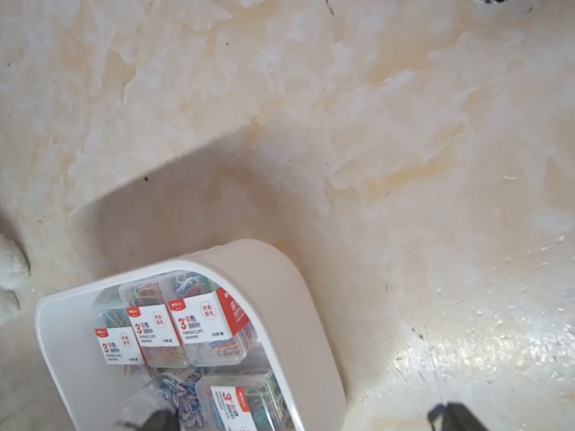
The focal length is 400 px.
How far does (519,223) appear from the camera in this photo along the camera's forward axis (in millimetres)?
184

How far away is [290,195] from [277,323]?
0.248ft

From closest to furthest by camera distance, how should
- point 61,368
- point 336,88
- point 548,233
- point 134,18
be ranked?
point 548,233 < point 336,88 < point 134,18 < point 61,368

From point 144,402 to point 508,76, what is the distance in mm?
306

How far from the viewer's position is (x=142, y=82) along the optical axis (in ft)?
0.939

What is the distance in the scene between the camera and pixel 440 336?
220 millimetres

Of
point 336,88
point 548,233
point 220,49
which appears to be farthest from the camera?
point 220,49

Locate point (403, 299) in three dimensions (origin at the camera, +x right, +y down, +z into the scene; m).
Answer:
(0.068, 0.045, 0.226)

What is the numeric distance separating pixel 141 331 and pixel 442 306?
0.231 metres

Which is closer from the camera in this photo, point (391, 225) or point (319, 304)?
point (391, 225)

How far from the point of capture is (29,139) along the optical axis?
382 mm

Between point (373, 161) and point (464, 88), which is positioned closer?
point (464, 88)

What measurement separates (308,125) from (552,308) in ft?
0.502

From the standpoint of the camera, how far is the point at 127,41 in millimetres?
283

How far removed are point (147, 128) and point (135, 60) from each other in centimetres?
4.4

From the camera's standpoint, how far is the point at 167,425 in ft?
0.294

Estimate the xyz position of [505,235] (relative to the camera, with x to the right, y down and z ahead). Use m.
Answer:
(0.107, 0.009, 0.189)

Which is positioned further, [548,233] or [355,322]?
[355,322]

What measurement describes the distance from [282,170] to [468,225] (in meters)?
0.110

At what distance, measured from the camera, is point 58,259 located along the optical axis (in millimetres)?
415

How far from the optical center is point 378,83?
201mm

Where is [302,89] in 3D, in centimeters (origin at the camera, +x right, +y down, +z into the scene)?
(0.9, -6.6, 22.3)

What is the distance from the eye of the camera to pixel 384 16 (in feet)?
0.627
